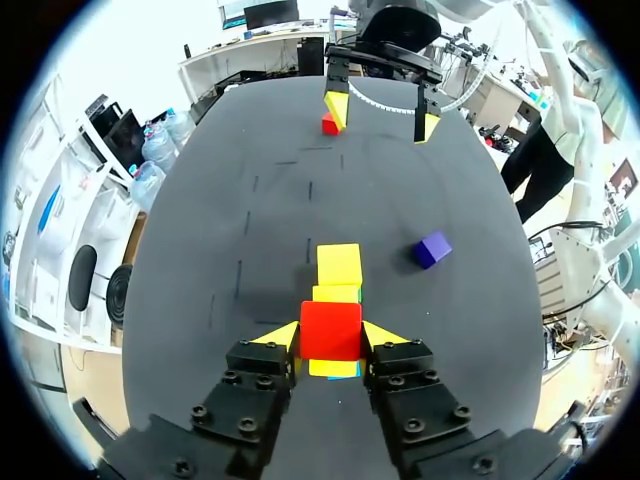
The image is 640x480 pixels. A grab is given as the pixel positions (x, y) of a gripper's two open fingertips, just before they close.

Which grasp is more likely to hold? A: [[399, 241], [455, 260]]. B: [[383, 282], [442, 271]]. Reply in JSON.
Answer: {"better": "A", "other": "slips"}

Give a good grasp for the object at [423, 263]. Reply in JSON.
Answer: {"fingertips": [[406, 268], [448, 240]]}

